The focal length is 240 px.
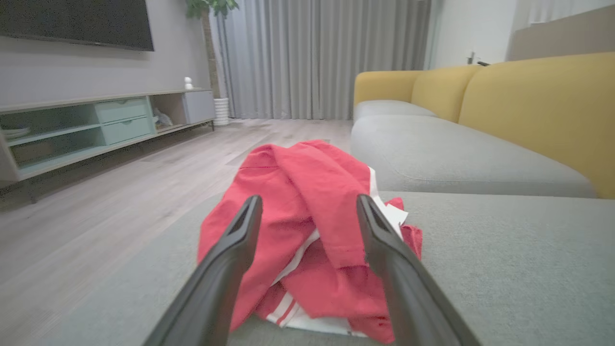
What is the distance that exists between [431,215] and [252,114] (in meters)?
3.742

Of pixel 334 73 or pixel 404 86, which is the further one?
pixel 334 73

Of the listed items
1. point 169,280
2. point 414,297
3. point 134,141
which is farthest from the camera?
point 134,141

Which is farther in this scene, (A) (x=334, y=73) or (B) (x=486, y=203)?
(A) (x=334, y=73)

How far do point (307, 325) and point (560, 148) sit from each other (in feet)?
3.381

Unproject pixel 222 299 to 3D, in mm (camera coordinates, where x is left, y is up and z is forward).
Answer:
(24, -32, 65)

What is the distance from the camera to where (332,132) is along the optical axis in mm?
2683

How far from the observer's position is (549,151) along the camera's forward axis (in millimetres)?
783

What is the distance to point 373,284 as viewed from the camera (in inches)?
7.66

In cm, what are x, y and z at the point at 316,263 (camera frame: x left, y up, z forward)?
(-0.8, -7.1, 21.0)

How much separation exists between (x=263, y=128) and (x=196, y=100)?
2.749 ft

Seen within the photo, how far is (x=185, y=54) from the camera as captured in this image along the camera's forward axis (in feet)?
8.881

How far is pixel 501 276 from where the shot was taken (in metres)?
0.233

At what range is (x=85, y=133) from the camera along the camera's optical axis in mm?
1560

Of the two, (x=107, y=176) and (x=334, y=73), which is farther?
(x=334, y=73)

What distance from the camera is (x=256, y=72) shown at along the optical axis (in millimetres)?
3500

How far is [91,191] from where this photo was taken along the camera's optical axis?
1308mm

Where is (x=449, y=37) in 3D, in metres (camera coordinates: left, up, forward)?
(-1.460, 1.503, 2.344)

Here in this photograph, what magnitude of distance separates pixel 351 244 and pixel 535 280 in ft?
0.674

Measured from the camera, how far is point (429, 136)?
0.887 m

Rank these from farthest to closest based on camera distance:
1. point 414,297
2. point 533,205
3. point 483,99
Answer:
point 483,99
point 533,205
point 414,297

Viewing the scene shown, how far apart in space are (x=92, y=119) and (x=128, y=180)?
1.656ft

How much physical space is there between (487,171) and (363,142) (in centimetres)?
55.5
